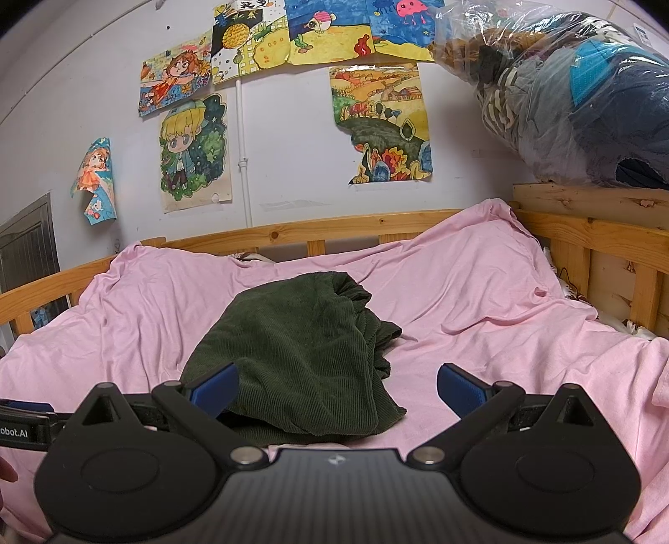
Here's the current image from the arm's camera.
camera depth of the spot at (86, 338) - 17.2 in
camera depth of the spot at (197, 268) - 28.7 in
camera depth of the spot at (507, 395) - 3.1 in
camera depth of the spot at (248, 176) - 33.9 in
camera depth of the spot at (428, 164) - 31.8 in
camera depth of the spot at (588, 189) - 16.5 in
